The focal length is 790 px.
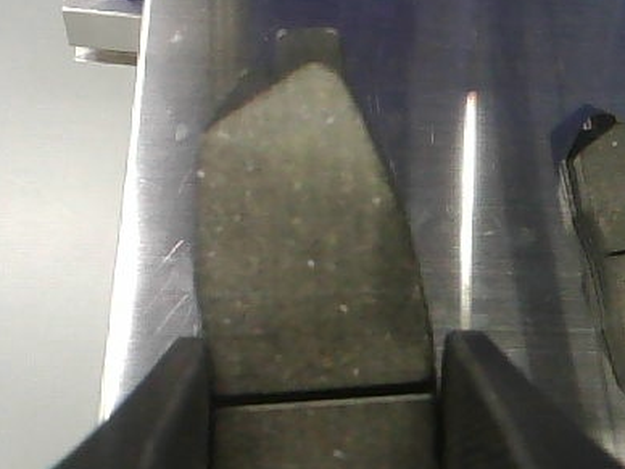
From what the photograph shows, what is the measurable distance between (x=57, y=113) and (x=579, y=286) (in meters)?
0.96

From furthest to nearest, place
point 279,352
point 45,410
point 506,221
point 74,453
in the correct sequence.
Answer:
point 45,410 > point 506,221 > point 279,352 > point 74,453

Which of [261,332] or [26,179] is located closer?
[261,332]

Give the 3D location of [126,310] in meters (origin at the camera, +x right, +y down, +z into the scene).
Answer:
(-0.064, 0.026, 0.280)

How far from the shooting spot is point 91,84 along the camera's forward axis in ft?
3.70

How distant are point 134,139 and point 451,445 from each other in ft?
0.71

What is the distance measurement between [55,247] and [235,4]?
32.25 inches

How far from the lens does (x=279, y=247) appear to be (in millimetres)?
120

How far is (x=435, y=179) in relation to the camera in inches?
11.67

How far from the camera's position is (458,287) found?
0.28 m

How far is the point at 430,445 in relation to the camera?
118 millimetres

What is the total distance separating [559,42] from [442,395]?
238mm

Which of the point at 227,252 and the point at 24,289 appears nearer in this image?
the point at 227,252

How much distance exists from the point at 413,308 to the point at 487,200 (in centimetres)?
18.4

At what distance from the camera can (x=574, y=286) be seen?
0.28m

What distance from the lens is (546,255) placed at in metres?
0.29

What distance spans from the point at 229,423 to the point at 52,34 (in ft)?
3.69

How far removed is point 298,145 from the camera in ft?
0.40

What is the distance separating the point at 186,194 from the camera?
0.961 ft

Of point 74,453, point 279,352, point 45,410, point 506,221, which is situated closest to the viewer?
point 74,453

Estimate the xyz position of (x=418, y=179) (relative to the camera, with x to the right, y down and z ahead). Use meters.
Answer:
(0.039, -0.020, 0.296)

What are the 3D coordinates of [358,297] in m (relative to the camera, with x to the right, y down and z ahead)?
(0.007, 0.009, 0.119)
